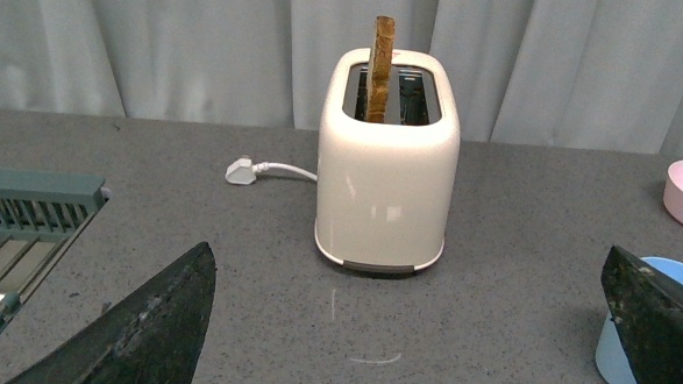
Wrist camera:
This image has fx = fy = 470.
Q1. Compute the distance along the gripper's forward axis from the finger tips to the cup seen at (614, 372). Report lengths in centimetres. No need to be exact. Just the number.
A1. 17

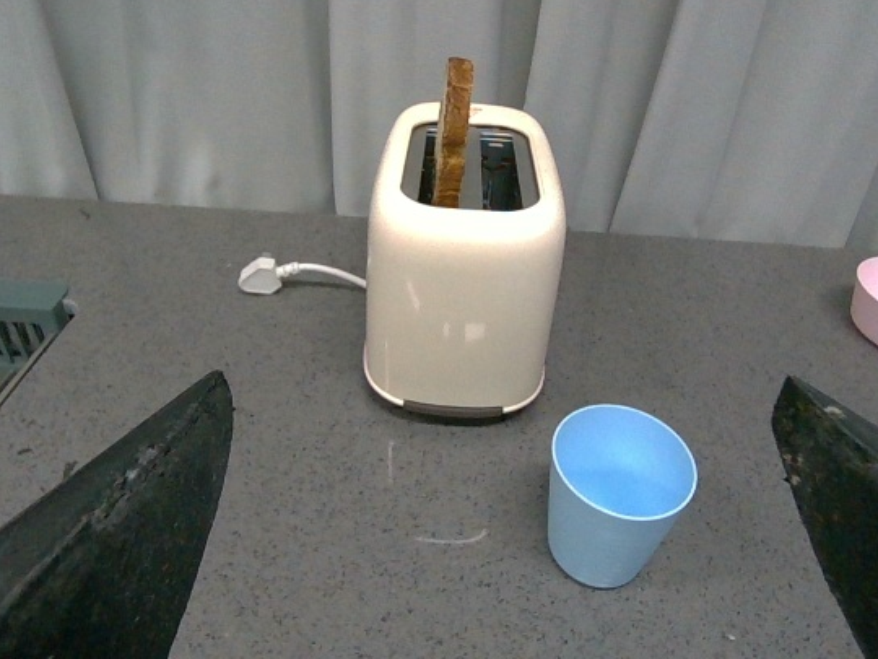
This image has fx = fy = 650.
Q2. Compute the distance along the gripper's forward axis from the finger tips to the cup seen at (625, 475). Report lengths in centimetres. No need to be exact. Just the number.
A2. 20

